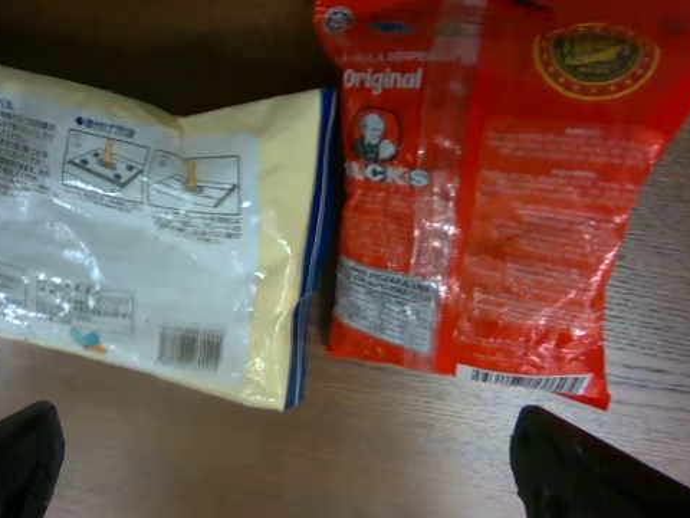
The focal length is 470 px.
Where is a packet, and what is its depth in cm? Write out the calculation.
Pixel: (127, 217)
Opposite edges: (58, 349), (84, 87)
Apparent size = √((84 - 58)² + (349 - 87)²) = 263 px
Actual size ≈ 10.3 cm
Depth = focal length × actual size / apparent size = 470 × 10.3 / 263 = 18.4 cm
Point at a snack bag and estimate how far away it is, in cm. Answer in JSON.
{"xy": [521, 101], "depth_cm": 12.5}
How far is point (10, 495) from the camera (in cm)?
8.0
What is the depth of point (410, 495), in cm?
25.7
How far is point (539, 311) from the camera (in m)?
0.139
